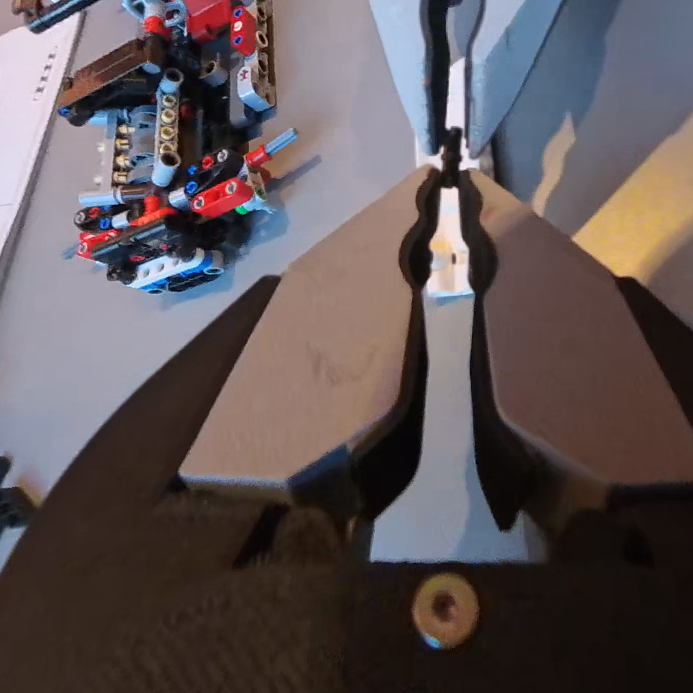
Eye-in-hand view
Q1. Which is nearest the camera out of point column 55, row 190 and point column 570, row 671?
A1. point column 570, row 671

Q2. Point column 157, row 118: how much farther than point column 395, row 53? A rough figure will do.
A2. 0.10 m

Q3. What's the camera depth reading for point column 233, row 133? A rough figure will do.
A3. 0.24 m

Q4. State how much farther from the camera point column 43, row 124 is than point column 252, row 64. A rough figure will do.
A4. 0.10 m

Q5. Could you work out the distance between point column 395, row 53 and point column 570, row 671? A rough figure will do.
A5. 0.13 m

